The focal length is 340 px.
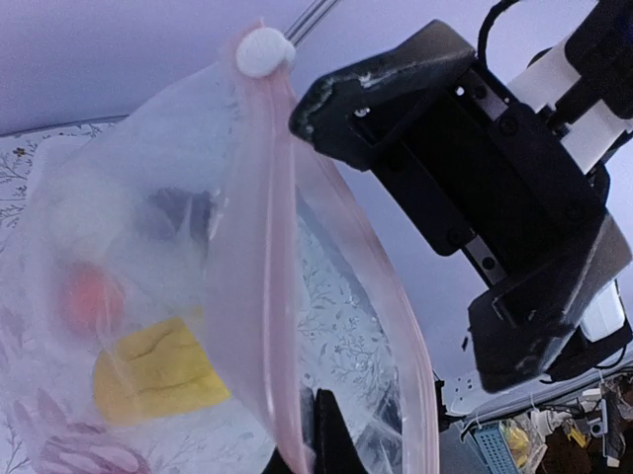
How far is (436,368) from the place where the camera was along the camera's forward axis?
30.31 inches

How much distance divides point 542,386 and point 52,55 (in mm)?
1135

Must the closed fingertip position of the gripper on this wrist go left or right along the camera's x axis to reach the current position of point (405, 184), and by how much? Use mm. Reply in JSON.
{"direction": "right", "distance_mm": 37}

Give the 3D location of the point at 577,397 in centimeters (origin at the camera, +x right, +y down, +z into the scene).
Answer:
(63.3, 39.6, 57.1)

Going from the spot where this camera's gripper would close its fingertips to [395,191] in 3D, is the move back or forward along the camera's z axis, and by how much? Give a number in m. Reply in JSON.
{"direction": "forward", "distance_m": 0.044}

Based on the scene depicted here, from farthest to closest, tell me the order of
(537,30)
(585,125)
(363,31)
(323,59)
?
(323,59)
(363,31)
(537,30)
(585,125)

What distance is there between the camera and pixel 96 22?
331 mm

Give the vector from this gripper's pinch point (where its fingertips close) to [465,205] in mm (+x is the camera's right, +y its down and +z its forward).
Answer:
(62, -63, 35)

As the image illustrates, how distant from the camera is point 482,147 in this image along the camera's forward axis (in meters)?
0.12

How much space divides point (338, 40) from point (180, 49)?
1.091 ft

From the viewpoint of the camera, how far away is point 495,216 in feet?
0.40

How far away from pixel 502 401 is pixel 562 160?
84.8 cm

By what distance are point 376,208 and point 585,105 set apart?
2.066 feet

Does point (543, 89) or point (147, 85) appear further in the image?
point (147, 85)

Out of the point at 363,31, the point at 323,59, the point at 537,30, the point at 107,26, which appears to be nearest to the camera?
the point at 107,26

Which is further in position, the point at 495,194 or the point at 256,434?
the point at 256,434

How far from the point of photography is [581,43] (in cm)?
7.8

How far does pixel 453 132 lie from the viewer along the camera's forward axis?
124mm

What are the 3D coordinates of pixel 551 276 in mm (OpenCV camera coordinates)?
(77, 14, 90)

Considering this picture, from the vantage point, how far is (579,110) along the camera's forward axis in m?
0.09

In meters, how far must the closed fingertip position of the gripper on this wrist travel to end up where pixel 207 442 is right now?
0.36

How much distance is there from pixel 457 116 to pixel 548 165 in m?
0.04

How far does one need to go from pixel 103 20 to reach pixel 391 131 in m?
0.46

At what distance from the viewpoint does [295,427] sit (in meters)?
0.07

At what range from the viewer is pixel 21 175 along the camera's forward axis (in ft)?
1.11

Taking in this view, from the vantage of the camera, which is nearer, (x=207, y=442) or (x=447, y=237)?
(x=447, y=237)

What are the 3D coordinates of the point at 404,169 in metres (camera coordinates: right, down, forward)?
(0.037, -0.026, 0.133)
